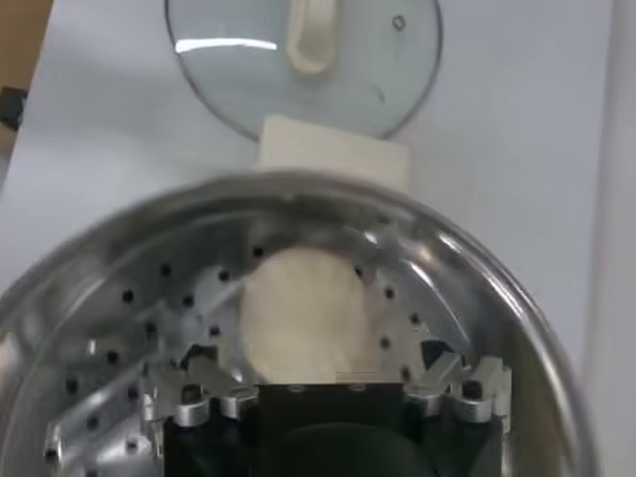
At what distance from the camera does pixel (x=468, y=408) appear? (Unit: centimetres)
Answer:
The distance from the camera to pixel (x=468, y=408) is 14.5 cm.
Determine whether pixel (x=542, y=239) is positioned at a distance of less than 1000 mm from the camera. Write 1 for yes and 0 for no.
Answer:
1
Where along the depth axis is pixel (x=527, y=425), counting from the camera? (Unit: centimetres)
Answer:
The camera is separated from pixel (x=527, y=425) by 23.2 cm.
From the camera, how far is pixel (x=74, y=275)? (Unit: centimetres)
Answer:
Pixel (x=74, y=275) sits 19.3 cm from the camera.
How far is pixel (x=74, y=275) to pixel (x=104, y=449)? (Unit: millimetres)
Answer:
A string stretched from pixel (x=74, y=275) to pixel (x=104, y=449) would measure 99 mm.
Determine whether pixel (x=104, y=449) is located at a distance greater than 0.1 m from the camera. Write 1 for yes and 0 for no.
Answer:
1
